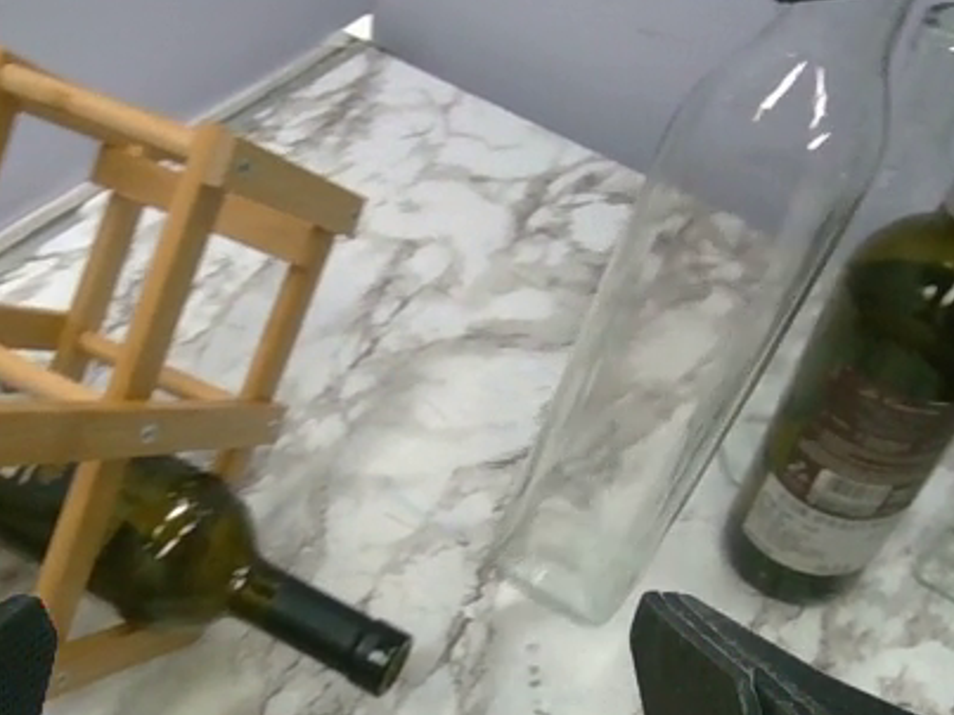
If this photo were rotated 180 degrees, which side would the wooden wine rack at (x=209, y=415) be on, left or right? right
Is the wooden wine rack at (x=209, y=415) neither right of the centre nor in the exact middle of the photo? yes
